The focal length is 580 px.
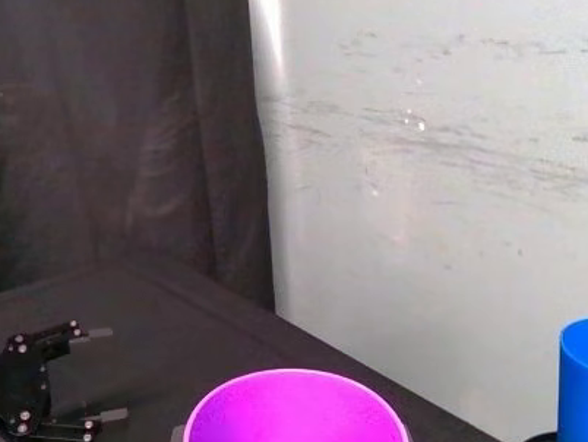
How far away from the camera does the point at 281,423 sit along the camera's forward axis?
160mm

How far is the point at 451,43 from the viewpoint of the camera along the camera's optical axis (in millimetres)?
743

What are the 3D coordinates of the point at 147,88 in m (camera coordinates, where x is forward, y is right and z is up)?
(0.846, -0.216, 0.194)

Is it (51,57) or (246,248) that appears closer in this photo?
(51,57)

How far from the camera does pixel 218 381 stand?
575mm

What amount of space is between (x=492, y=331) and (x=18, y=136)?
0.70 metres

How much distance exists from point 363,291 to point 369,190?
18.2cm

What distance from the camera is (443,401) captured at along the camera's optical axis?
0.91 meters

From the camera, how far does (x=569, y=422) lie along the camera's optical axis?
30.8cm

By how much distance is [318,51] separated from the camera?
3.065 feet

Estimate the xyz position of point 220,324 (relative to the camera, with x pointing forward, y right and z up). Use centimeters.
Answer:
(68.5, -8.9, -12.5)

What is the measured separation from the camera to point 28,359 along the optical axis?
400 mm

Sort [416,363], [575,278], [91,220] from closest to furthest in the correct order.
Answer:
1. [575,278]
2. [91,220]
3. [416,363]

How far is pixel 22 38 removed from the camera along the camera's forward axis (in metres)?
0.74

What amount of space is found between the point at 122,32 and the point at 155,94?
9.7 cm

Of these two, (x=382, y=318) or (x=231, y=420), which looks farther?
(x=382, y=318)

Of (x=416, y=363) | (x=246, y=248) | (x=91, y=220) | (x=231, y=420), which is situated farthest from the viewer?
(x=246, y=248)

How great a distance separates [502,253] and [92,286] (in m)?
0.55

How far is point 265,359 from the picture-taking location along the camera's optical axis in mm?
611

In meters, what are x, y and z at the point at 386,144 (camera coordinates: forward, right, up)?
(0.866, 0.135, 0.111)

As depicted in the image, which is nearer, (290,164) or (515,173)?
(515,173)

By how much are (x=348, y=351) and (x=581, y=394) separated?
79.3 centimetres

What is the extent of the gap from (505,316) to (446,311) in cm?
9.7
